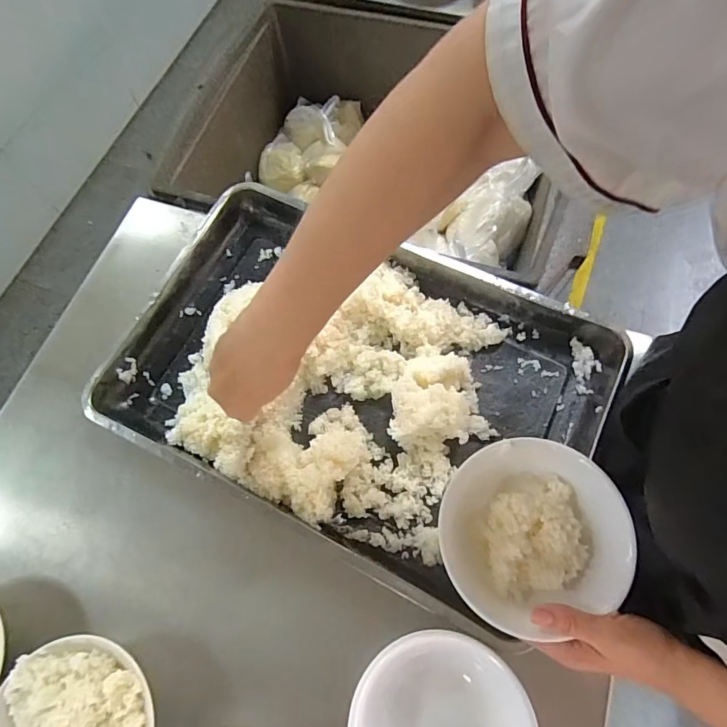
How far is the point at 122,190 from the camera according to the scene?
6.188 ft

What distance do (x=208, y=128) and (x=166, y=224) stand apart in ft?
1.026

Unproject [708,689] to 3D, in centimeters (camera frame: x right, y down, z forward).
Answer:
(26.5, 25.2, 33.9)

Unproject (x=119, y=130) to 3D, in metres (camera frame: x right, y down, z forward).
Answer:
(-1.042, -0.993, 1.881)

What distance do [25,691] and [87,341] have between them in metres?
0.420

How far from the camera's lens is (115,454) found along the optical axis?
563 millimetres

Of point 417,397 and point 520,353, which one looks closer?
point 417,397

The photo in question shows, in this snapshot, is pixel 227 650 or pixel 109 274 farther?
pixel 109 274

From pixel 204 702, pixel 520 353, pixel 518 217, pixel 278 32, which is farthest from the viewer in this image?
pixel 278 32

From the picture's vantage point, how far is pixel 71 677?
0.426 metres

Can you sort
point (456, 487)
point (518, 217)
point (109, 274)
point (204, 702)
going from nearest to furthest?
point (456, 487), point (204, 702), point (109, 274), point (518, 217)

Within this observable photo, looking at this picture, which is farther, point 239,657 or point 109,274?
point 109,274

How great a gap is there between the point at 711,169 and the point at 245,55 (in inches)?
36.35

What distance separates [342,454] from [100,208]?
1831 millimetres

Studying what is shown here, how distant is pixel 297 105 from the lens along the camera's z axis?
1.030 metres

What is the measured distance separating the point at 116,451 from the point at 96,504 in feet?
0.222

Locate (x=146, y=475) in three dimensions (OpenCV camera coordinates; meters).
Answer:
(-0.272, 0.142, 0.548)

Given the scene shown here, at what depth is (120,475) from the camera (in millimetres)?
547

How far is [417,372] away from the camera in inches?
21.21

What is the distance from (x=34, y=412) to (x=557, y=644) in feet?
2.216

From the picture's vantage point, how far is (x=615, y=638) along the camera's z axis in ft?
1.188

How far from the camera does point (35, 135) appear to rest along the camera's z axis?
63.14 inches

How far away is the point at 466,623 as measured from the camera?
0.450 m
